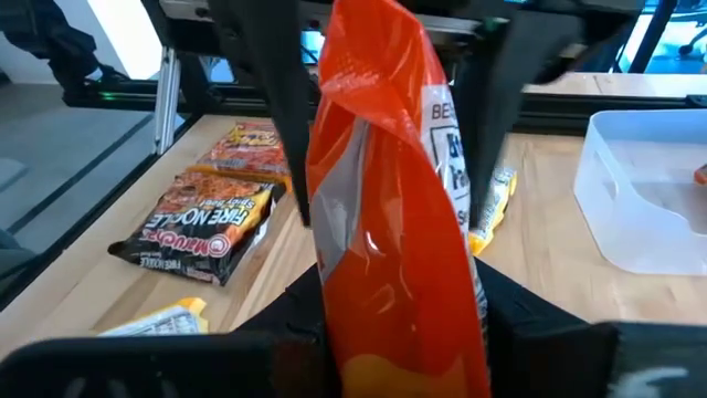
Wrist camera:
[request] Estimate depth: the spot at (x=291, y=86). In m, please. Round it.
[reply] Close to 0.12m.
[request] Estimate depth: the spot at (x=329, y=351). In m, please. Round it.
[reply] Close to 0.07m.
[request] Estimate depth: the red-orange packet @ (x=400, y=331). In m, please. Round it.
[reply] Close to 0.06m.
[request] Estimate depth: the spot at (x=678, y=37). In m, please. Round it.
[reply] Close to 2.43m.
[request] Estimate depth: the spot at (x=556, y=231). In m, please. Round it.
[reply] Close to 0.35m.
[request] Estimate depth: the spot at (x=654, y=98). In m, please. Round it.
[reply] Close to 0.48m.
